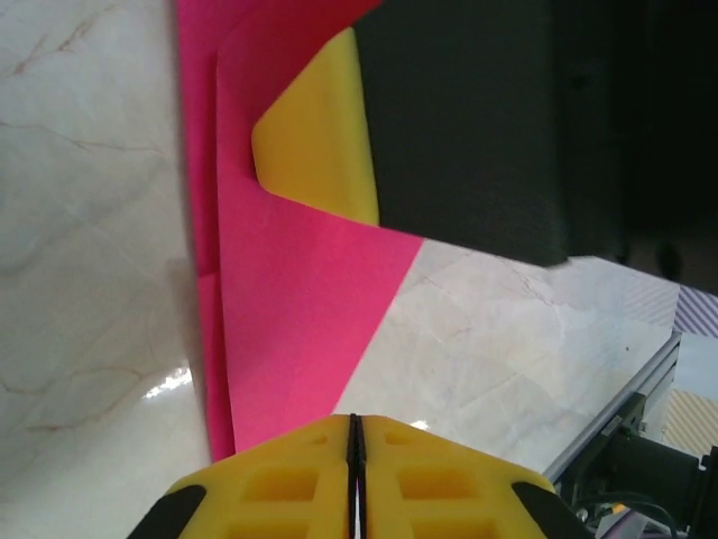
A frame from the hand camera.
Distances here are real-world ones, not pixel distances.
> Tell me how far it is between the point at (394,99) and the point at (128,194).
5.7 centimeters
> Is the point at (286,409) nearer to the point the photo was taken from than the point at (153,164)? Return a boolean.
false
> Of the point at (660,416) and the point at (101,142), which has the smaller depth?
the point at (101,142)
